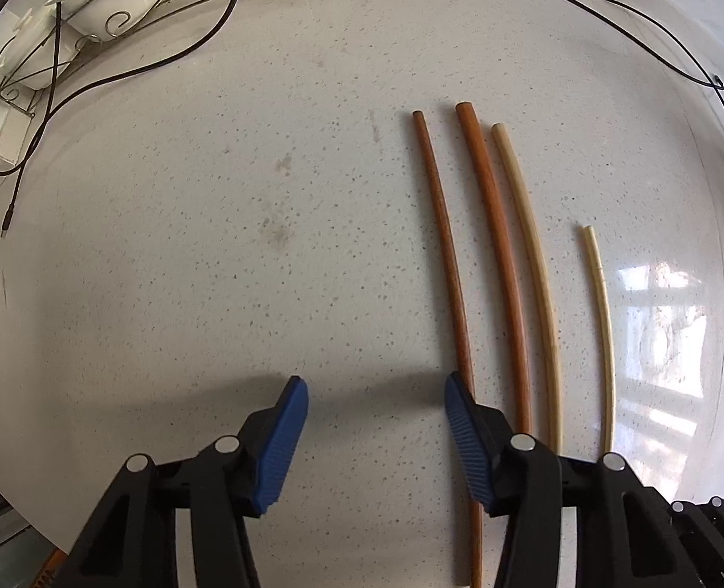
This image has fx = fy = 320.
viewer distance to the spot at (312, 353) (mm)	129
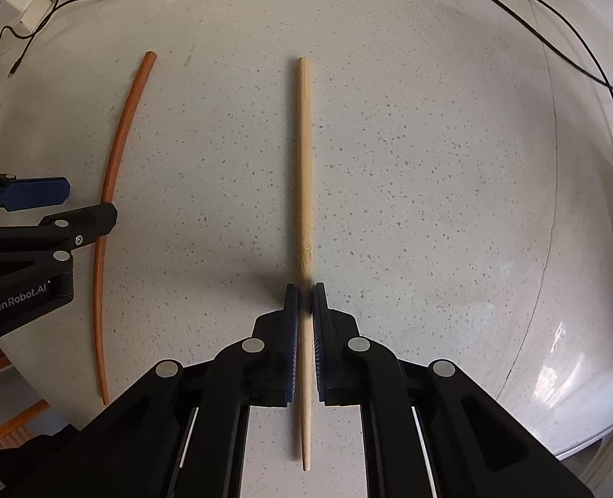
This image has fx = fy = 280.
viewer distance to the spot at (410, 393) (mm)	70
